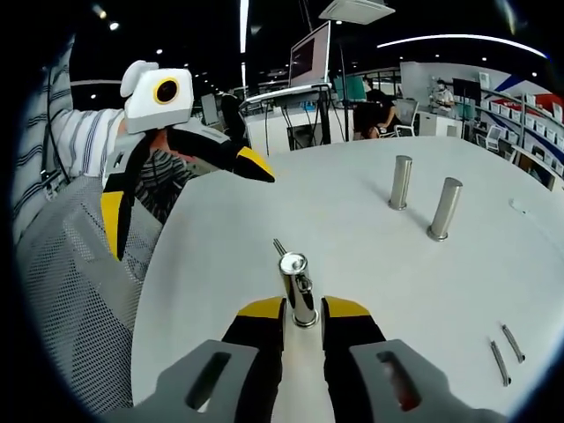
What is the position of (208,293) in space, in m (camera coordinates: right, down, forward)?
(-0.075, 0.068, 0.141)

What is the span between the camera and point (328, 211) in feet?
0.727

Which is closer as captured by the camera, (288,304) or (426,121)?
(288,304)

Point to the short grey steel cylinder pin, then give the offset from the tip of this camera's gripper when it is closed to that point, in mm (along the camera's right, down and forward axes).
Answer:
(298, 286), offset (-2, -27, -39)

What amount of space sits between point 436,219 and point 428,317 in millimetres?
100

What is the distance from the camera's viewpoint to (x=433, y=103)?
10.279 ft

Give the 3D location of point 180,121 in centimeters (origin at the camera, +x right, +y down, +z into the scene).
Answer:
(-12.4, -10.2, 15.6)

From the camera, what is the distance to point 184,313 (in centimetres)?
12.3

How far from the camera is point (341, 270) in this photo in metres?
0.148

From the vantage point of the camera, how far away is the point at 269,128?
172.2 centimetres

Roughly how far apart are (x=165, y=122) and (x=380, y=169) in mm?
336

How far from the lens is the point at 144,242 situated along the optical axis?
8.11 inches

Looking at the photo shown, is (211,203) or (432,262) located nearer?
(432,262)

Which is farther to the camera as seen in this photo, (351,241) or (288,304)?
(351,241)

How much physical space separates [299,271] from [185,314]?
0.393ft

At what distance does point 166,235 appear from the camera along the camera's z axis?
0.731 ft

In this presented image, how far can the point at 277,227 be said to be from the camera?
8.17 inches

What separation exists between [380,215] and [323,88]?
448 millimetres
